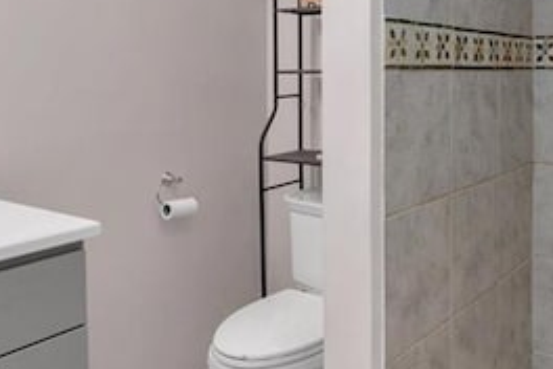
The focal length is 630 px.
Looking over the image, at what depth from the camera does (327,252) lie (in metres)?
1.43

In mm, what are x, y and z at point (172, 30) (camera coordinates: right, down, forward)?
(-382, -578, 2348)

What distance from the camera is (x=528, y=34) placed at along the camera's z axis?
195 cm

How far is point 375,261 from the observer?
1358mm

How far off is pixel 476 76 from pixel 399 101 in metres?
0.41

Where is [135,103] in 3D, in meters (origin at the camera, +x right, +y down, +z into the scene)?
(-0.49, -0.29, 2.27)

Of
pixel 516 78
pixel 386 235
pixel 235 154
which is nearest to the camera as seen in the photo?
pixel 386 235

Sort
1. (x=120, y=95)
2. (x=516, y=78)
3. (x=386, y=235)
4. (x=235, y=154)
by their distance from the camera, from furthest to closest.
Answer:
(x=235, y=154)
(x=120, y=95)
(x=516, y=78)
(x=386, y=235)

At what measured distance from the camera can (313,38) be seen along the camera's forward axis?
8.51 ft

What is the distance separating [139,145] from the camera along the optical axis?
7.58 ft

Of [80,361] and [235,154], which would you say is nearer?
[80,361]

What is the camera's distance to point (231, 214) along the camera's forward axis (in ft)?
8.86

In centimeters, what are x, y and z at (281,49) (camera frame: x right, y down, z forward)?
(2, -59, 269)

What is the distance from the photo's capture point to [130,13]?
2208mm

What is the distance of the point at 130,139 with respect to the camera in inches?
89.8

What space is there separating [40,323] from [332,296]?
608 millimetres

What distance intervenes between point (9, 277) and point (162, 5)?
1.25 m

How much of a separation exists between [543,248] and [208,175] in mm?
1276

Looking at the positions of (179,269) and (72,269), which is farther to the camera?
(179,269)

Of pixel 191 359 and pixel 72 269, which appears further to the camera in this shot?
pixel 191 359

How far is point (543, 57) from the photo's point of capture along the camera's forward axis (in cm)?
198

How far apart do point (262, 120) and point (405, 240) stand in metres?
1.43

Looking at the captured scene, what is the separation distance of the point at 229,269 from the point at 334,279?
53.0 inches
